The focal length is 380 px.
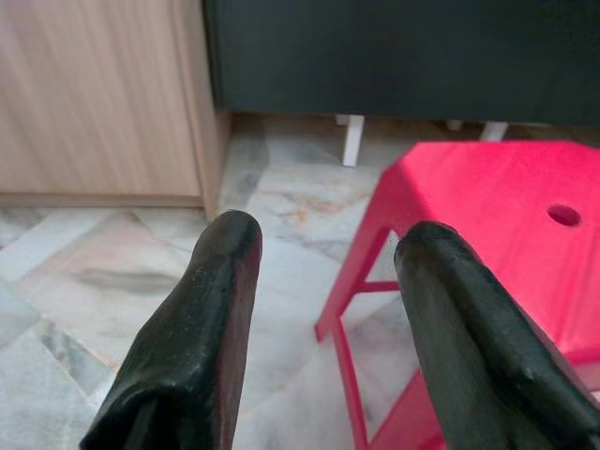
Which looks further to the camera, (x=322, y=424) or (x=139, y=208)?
(x=139, y=208)

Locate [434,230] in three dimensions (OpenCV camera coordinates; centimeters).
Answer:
(3.3, 0.2, 9.6)

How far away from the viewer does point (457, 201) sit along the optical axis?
36.0 centimetres

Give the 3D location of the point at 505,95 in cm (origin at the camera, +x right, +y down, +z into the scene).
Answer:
(49.0, -31.1, 90.8)

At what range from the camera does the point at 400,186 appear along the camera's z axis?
0.401m

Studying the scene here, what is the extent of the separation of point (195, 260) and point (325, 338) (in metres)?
0.700

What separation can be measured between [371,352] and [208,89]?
2.136ft

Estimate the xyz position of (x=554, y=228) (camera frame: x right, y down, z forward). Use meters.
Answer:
(0.231, 0.004, 0.345)

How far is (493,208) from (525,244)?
4.7 centimetres

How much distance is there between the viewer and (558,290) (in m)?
0.291

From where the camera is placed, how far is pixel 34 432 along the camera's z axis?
1.978 feet

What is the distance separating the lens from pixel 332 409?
65.2 centimetres

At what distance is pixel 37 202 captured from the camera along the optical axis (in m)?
0.901

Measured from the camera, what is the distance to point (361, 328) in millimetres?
760

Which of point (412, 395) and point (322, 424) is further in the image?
point (322, 424)

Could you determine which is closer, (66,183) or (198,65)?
(198,65)

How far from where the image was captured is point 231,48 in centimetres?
81.7

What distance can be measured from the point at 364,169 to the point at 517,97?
0.434 metres

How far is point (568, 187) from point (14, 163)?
0.983 meters

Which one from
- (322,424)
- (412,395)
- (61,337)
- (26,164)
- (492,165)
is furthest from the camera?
(26,164)

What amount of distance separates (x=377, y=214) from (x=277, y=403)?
15.73 inches

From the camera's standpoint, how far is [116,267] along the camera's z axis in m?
0.835

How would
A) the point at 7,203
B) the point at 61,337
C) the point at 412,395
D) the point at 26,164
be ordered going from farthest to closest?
the point at 7,203, the point at 26,164, the point at 61,337, the point at 412,395
